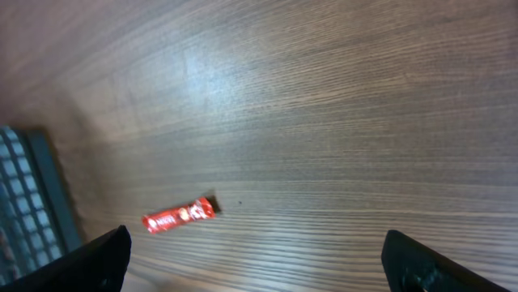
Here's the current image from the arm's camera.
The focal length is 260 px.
**Question:** How far left/right must the TCP travel to sit in line with the red stick packet?
A: left: 8.0 centimeters B: right: 8.0 centimeters
**Answer:** A

